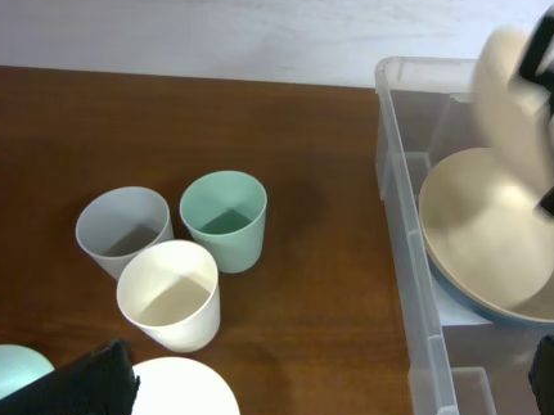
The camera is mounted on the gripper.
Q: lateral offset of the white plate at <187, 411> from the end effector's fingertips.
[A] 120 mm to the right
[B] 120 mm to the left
B
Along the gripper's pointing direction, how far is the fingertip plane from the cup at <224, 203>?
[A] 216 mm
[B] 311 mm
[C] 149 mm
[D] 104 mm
B
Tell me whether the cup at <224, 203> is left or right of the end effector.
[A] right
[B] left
B
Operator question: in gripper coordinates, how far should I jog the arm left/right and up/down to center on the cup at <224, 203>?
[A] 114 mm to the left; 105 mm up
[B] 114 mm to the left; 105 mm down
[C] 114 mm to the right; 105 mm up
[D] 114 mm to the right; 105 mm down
B
